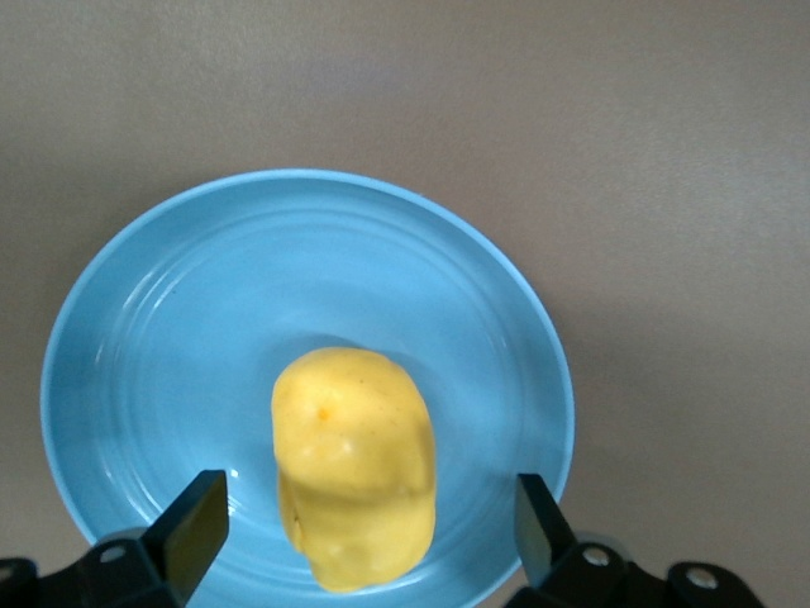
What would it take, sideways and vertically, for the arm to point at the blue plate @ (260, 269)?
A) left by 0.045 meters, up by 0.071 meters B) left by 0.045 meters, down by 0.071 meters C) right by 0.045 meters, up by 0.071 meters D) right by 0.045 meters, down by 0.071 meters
A)
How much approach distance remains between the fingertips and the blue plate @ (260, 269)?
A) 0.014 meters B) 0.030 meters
B)
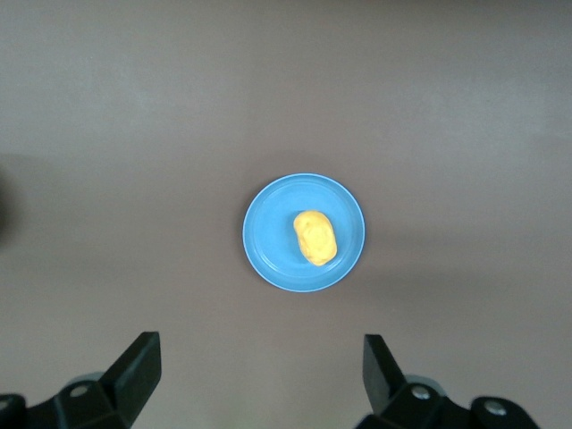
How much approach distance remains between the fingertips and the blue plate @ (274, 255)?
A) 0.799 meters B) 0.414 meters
B)
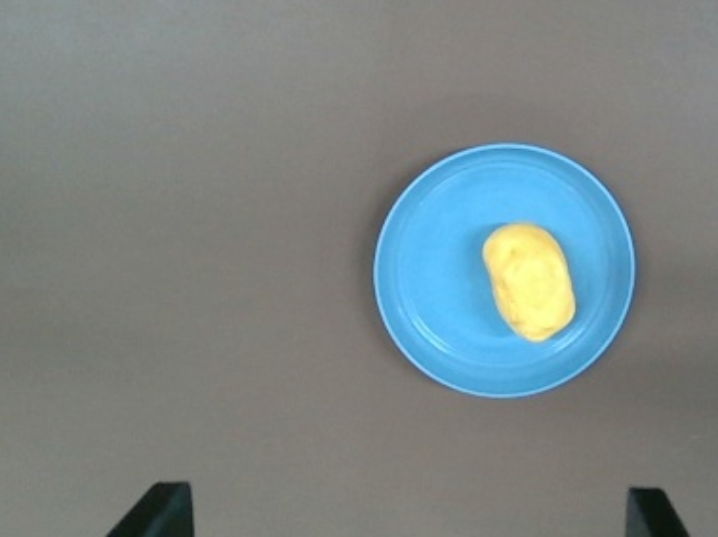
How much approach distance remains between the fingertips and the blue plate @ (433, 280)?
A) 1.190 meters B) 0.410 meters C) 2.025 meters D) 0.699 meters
B)
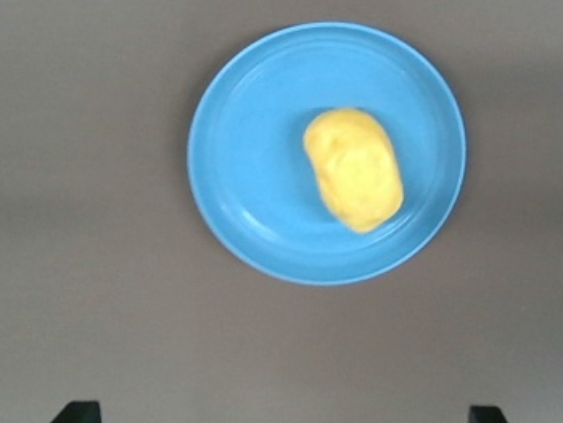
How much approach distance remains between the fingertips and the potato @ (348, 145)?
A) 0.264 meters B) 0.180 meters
A)
